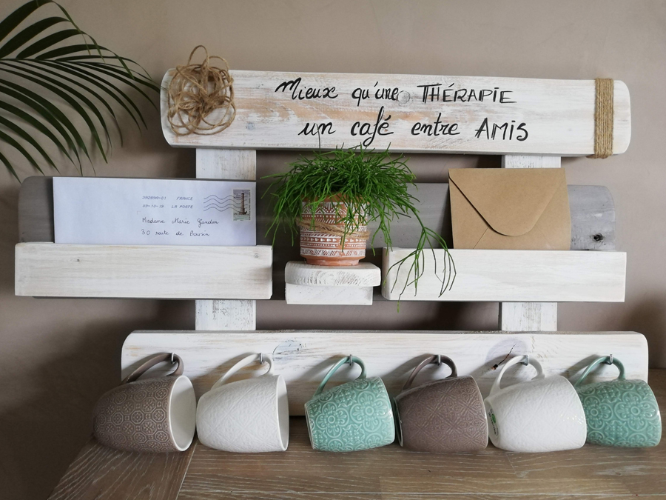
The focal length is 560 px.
Question: Give me the width of the teal green patterned mug at (350, 413), please.
Answer: 8.5cm

Question: Measure the width of the white textured mug at (246, 412) from the image.
Answer: 8.7cm

Question: Estimate depth: the teal green patterned mug at (350, 413).
Answer: 55.7cm

Question: Who is nearer to the camera, the brown patterned mug at (148, 411) or the kraft paper envelope?
Answer: the brown patterned mug

